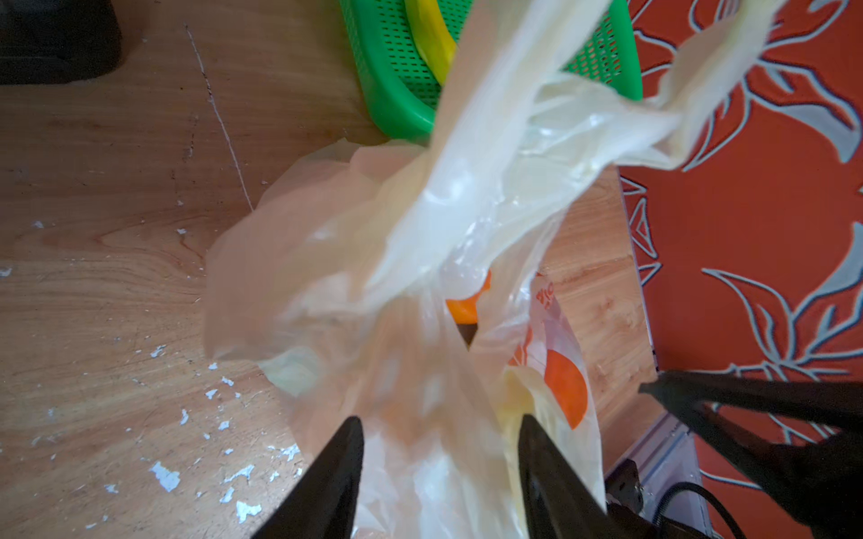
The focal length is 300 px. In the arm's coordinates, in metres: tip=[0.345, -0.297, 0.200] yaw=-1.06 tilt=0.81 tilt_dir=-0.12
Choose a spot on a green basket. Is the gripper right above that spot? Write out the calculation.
Green basket: pixel (400, 85)
Going straight down, the gripper lands at: (316, 360)
Gap right in the picture ≈ 0.023 m
Gap up in the picture ≈ 0.175 m
Picture right, in the arm's axes = (cos(yaw), sin(yaw)) = (cos(-1.06), sin(-1.06)) = (0.489, -0.872)
Picture up, in the arm's axes = (-sin(yaw), cos(yaw)) = (0.872, 0.489)
Move = gap right × picture right + gap up × picture up = 0.023 × (0.489, -0.872) + 0.175 × (0.872, 0.489) = (0.164, 0.066) m
Goal = tip + move = (0.345, -0.297) + (0.164, 0.066) = (0.509, -0.231) m
Distance to move = √(0.164² + 0.066²) = 0.177 m
Lined up (within 0.02 m)? 0.177 ≥ 0.02, so no
